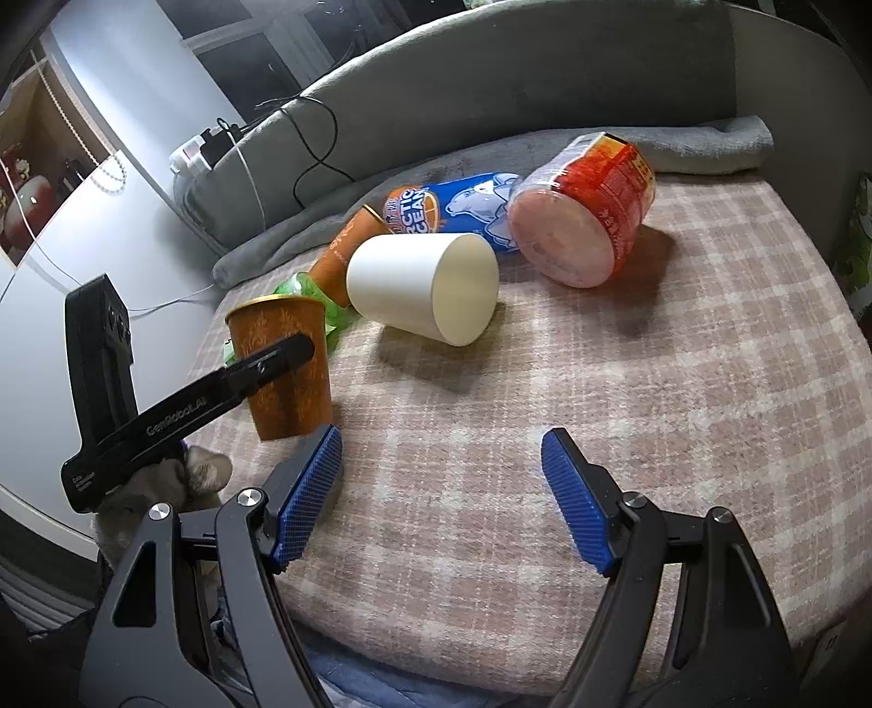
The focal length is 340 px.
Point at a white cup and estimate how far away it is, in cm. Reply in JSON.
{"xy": [434, 286], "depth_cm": 18.7}
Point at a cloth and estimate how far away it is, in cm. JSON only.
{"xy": [713, 374], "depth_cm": 14.4}
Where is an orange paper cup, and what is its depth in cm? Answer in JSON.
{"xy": [295, 404], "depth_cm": 18.4}
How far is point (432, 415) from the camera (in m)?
0.21
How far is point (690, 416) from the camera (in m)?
0.14
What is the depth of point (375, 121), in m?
0.32
